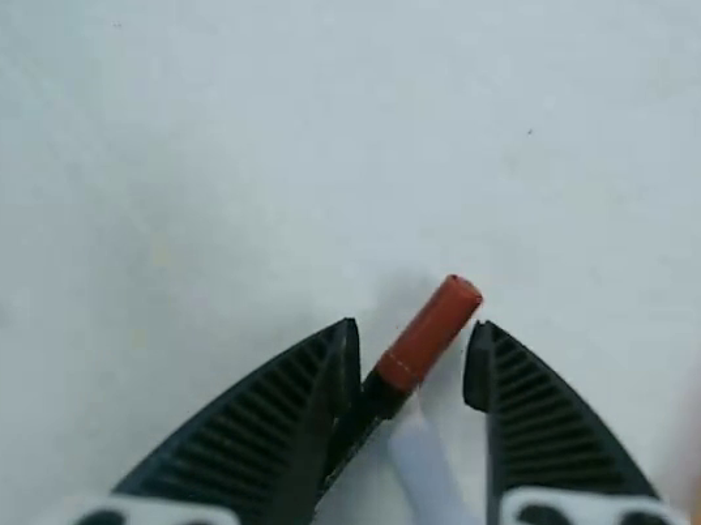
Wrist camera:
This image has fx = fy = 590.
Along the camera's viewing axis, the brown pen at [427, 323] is 13 centimetres out.
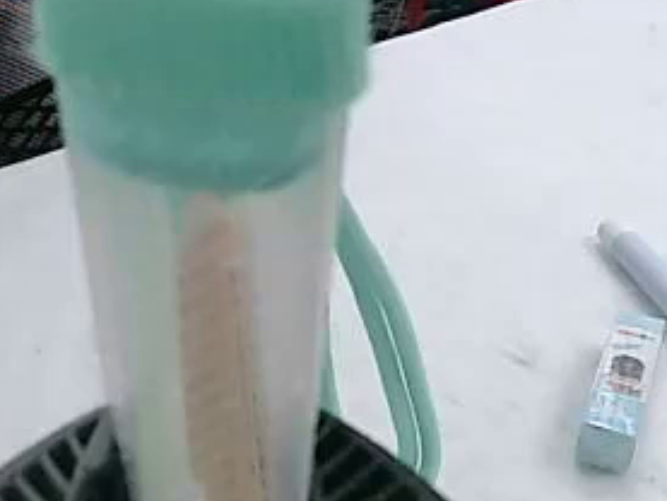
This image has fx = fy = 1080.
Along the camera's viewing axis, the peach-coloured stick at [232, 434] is 11 centimetres out.
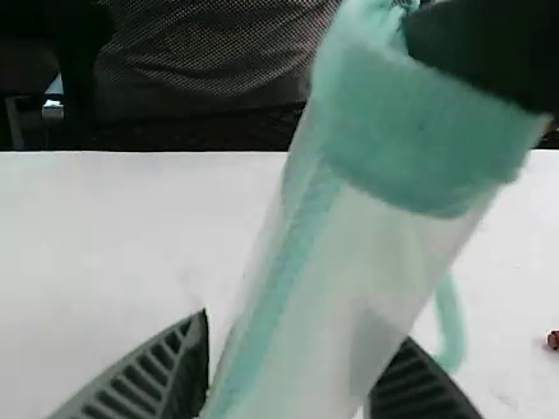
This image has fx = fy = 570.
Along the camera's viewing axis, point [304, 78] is 77 centimetres out.
